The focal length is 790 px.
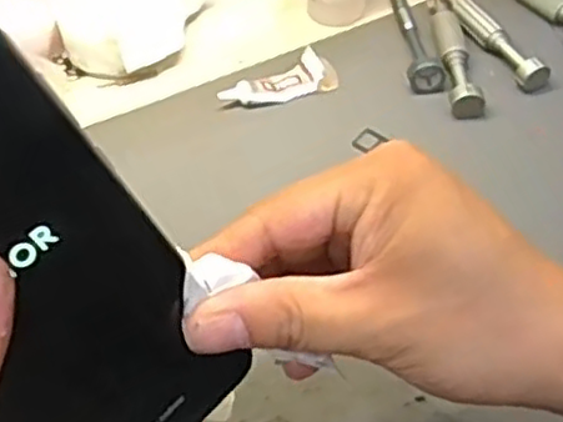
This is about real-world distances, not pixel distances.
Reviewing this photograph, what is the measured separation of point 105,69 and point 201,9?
0.077 meters

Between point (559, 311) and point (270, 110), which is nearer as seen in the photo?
point (559, 311)

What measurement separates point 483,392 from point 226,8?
0.326 m

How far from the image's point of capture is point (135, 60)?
43.3 cm

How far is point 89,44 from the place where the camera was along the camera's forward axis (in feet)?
1.413

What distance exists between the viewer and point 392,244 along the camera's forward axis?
0.221m

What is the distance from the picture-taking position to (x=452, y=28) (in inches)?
17.33

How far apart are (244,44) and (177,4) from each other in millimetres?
46

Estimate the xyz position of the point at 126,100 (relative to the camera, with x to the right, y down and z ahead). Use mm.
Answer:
(-84, -60, 423)

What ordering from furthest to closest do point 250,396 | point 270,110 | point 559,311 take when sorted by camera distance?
point 270,110
point 250,396
point 559,311

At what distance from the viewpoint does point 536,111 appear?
40.8 centimetres

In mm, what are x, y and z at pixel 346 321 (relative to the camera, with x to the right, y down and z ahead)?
(18, 30, 220)

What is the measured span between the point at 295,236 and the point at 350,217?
0.017 meters

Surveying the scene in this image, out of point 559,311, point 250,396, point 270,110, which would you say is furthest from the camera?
point 270,110

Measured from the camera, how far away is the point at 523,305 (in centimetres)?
21.7

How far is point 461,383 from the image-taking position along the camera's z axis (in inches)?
8.72

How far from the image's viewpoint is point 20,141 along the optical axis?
0.595 ft

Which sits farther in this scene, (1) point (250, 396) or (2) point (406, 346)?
(1) point (250, 396)

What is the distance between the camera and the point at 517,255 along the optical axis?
0.727ft

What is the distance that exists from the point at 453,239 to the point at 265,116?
0.707ft

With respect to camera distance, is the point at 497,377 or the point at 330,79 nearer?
the point at 497,377

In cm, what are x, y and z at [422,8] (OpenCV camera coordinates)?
(8.5, -12.2, 46.7)

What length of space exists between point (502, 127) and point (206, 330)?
0.802 feet
